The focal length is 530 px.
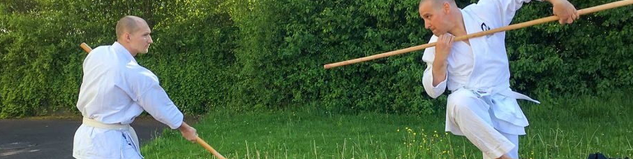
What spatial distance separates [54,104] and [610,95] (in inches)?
431

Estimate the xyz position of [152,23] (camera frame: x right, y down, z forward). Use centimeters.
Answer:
(-349, -119, 1143)

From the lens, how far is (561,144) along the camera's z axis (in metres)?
5.13

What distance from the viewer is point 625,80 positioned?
7.59m

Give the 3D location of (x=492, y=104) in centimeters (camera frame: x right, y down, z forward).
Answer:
(113, 16, 338)

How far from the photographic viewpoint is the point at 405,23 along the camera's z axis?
836 cm

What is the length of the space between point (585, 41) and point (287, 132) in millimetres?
4472

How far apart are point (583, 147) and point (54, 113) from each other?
1107cm

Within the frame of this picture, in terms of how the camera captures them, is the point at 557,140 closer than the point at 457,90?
No

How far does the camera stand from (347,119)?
8.04 metres

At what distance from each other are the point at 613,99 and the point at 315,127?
4.21 meters

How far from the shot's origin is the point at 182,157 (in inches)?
222

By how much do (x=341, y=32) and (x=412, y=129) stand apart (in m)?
2.56

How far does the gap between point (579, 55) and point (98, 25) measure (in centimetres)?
908

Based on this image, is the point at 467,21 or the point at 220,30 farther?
the point at 220,30

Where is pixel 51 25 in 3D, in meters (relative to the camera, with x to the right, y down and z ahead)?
(-5.46, -1.11, 11.12)

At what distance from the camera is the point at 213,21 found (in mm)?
10935

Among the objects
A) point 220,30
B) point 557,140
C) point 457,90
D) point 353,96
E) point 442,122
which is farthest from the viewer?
point 220,30

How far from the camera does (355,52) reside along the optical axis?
8.62 meters

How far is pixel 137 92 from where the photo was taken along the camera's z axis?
3251 mm

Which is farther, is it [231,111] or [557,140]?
[231,111]

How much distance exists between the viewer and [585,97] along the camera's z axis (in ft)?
24.7

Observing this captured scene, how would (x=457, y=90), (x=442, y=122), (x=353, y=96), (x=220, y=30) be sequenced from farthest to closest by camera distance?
1. (x=220, y=30)
2. (x=353, y=96)
3. (x=442, y=122)
4. (x=457, y=90)
